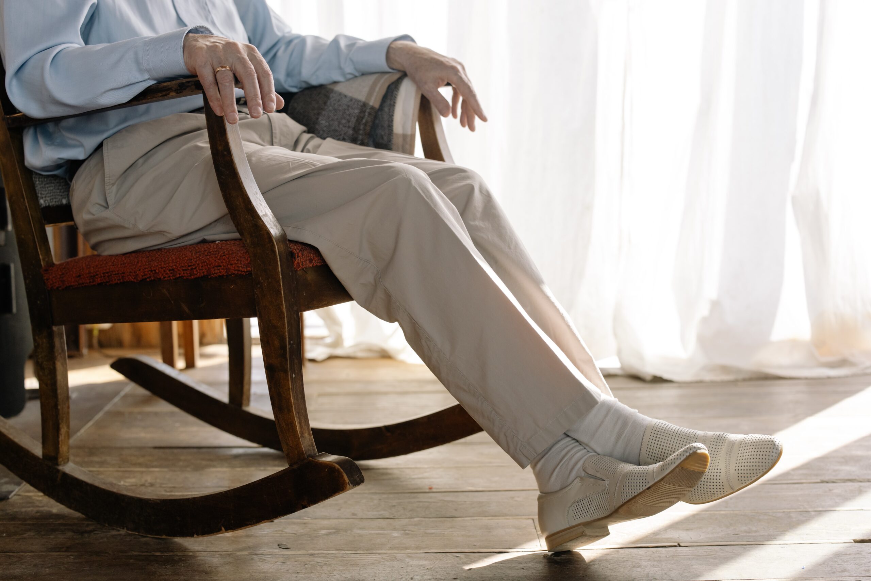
Which one's further back, point [10, 386] or the red upholstered seat cushion at [168, 264]? Point [10, 386]
So is the khaki trousers at [372, 253] further from the camera than 0.8 m, would you say? Yes or no? Yes
Work out how far the khaki trousers at [372, 253] is from the white slip-on sneaker at [615, 496]. In metres, please. 0.53 m
Estimate, in the real 3D scene, the distance from the shirt cuff at [168, 53] to the red upholstered seat cushion at [168, 264]. In metres, please. 0.34 m
